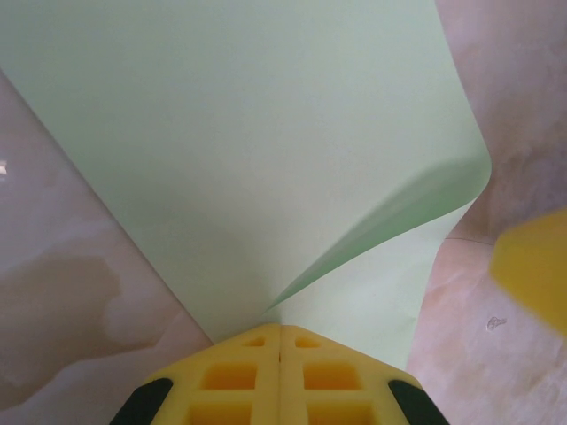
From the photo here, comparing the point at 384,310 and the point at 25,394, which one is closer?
the point at 25,394

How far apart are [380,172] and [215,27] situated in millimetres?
56

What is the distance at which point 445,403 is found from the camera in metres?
0.142

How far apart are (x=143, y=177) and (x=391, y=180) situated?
6.7cm

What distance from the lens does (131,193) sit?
0.228 ft

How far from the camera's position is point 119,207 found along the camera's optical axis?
2.72 inches

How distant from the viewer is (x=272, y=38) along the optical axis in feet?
0.246

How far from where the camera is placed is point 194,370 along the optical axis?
0.067m

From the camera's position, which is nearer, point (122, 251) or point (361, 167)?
point (122, 251)

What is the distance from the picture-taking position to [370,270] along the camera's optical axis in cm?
10.5

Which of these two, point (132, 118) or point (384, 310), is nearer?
point (132, 118)

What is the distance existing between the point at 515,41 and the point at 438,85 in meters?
0.036

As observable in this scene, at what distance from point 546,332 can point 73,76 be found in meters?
0.217

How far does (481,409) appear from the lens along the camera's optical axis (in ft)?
0.518

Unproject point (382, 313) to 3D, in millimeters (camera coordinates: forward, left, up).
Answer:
(112, -34, -32)

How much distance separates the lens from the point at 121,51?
6.3 cm

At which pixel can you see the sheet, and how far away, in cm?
(248,133), 7.7 cm

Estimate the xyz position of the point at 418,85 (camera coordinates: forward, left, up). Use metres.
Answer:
(0.097, -0.039, 0.036)
